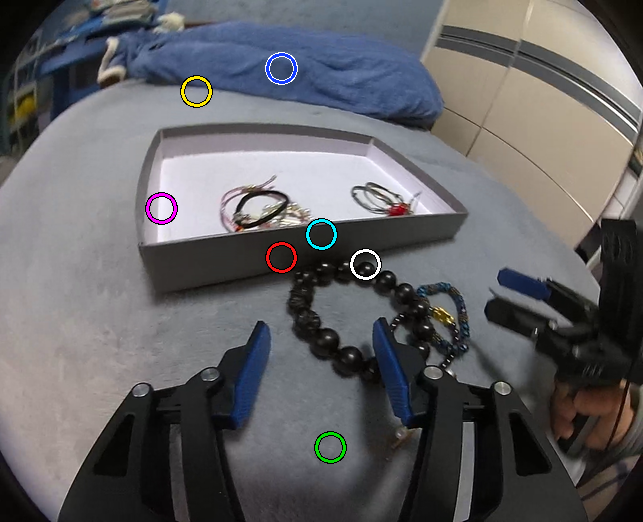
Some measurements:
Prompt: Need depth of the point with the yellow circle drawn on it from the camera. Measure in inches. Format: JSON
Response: {"answer_in": 21.1}

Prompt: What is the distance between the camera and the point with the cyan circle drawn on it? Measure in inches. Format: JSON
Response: {"answer_in": 5.4}

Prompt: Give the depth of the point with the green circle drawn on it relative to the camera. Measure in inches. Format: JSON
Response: {"answer_in": 3.4}

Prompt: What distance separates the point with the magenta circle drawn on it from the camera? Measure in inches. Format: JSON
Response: {"answer_in": 6.2}

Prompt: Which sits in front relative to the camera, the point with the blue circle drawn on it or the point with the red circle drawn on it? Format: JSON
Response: {"answer": "point with the red circle drawn on it"}

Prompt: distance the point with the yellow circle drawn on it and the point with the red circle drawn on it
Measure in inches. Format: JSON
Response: {"answer_in": 29.2}

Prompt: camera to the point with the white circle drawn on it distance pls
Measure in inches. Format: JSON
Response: {"answer_in": 6.4}

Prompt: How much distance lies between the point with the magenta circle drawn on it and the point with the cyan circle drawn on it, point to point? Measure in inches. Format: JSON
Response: {"answer_in": 5.0}

